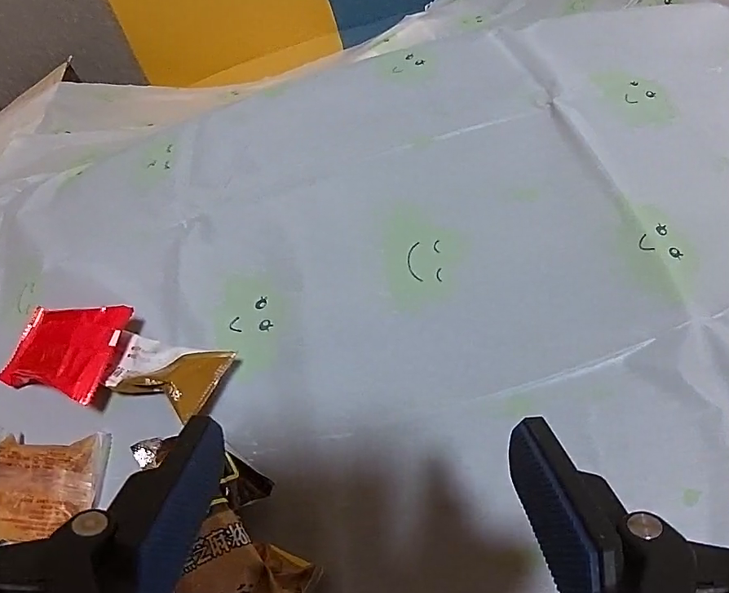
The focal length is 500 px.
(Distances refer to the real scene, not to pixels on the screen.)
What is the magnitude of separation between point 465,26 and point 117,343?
1.813 feet

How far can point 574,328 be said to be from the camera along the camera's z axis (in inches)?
8.22

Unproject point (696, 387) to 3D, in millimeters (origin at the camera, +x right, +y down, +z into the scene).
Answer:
(141, 39, 176)

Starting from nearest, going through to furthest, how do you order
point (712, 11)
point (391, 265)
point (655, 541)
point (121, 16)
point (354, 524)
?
1. point (655, 541)
2. point (354, 524)
3. point (391, 265)
4. point (712, 11)
5. point (121, 16)

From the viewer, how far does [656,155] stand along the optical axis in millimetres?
244

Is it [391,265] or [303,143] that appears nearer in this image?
[391,265]

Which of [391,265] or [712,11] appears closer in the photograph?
[391,265]

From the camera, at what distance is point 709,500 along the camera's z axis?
151 mm

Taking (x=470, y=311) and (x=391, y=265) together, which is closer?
(x=470, y=311)

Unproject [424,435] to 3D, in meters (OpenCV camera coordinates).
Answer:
(0.025, 0.058, 0.204)

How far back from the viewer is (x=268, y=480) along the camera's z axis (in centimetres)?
20.3

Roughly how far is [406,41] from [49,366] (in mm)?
562

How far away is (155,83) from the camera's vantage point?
84.7 centimetres

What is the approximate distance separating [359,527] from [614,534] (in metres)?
0.139

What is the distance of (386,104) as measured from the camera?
0.330m

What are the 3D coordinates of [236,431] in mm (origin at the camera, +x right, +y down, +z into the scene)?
(-61, 64, 229)

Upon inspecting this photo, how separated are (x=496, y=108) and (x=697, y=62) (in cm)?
16.6

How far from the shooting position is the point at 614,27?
319 millimetres

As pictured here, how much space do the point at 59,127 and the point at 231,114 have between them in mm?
399

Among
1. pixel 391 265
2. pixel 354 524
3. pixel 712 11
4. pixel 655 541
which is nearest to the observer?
pixel 655 541

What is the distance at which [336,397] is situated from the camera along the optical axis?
225 mm

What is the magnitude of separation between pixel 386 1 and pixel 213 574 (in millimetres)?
865

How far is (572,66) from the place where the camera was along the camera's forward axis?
0.996 ft
